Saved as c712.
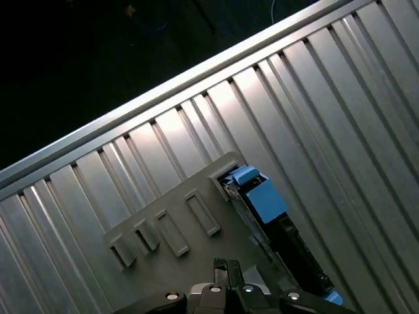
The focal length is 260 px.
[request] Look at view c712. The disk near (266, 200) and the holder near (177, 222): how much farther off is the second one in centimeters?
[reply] 14.5 centimeters
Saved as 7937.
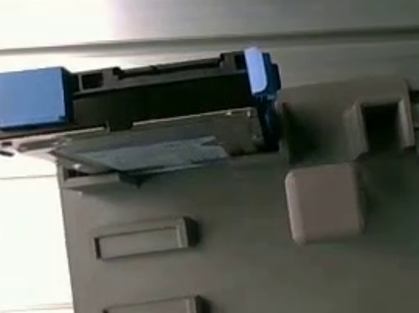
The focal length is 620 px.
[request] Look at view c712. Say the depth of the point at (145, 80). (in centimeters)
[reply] 114.4 centimeters
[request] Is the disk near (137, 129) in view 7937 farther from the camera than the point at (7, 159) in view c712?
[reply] No
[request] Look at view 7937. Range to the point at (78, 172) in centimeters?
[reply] 34.6 centimeters
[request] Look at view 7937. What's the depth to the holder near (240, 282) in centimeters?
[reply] 36.5 centimeters
